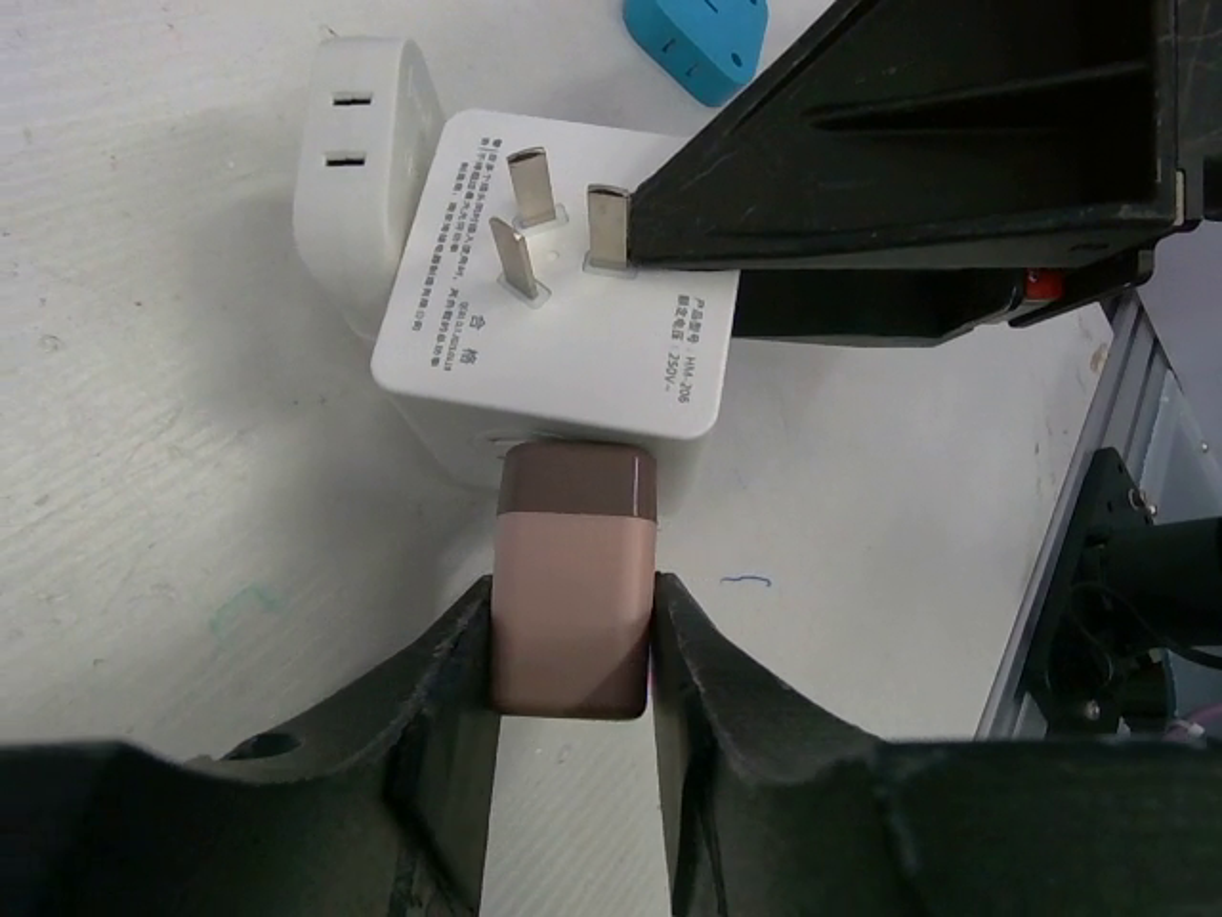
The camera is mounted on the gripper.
### What's the grasp width for the rose-gold rectangular plug @ (575, 556) in centimeters? Round it. Say it as you would aloud.
three centimetres

### Check the length of the rose-gold rectangular plug @ (575, 556). Give it in centimeters. Round it. Say it as you would aloud.
four centimetres

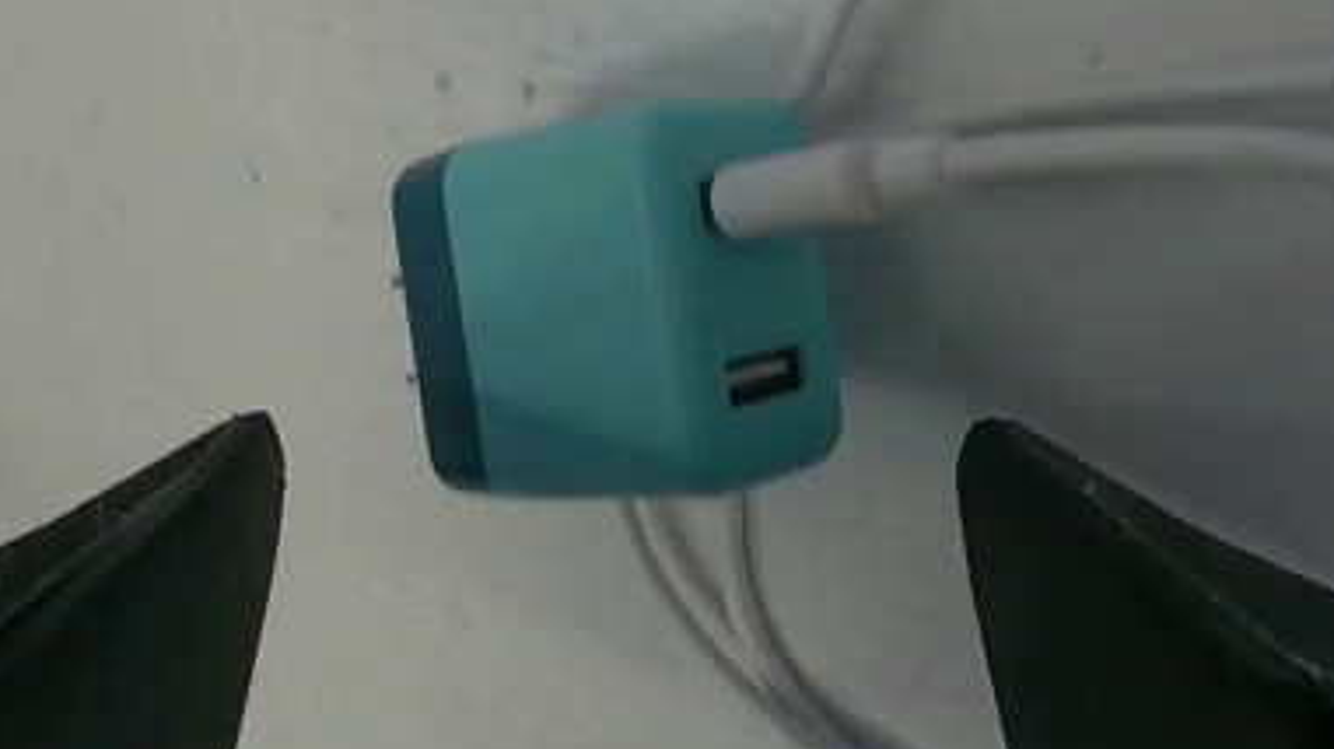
### What's the grasp width for the teal charger @ (621, 302) in centimeters? Round it. Say it as you would aloud.
five centimetres

